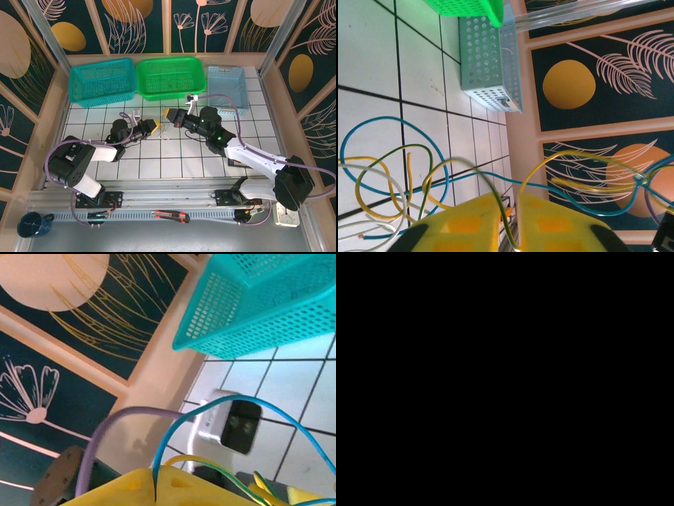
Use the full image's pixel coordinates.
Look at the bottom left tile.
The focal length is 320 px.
- Which is nearer to us in this shot, the point at x=281, y=335 or the point at x=130, y=278?
- the point at x=281, y=335
- Looking at this photo, what's the depth of the point at x=28, y=462?
- 64.9 centimeters
- Which sits in front relative to the camera, the point at x=112, y=460 or the point at x=6, y=319?
- the point at x=6, y=319
- need distance the point at x=24, y=337 to the point at x=130, y=278
- 26.8 centimeters
- Give me the depth of the point at x=266, y=267.
- 65.8 centimeters
- How much distance lies between the point at x=6, y=319 and the point at x=266, y=267, point to point?
- 53.5 centimeters
